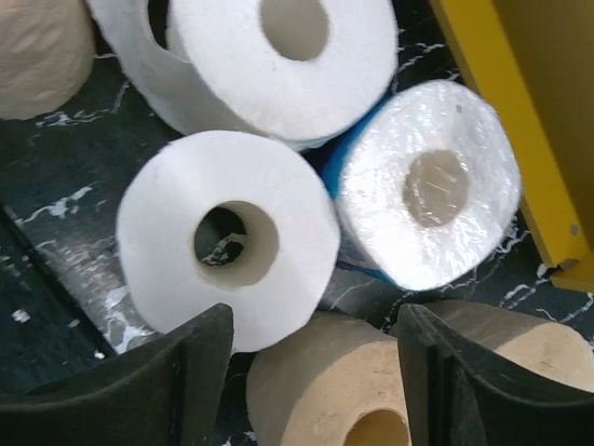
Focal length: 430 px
**Question:** Passing an item from the spot of the bare white roll @ (244, 173) to the spot of the fat tan roll @ (544, 346), which image direction does it move: left or right?
A: right B: left
**Answer:** A

**Question:** If a robot mixed up left and right and fetched what it thought was the right one of the bare white roll @ (244, 173) and the fat tan roll @ (544, 346) in this image, which would it bring, the bare white roll @ (244, 173) or the fat tan roll @ (544, 346)?
A: the fat tan roll B: the bare white roll
**Answer:** B

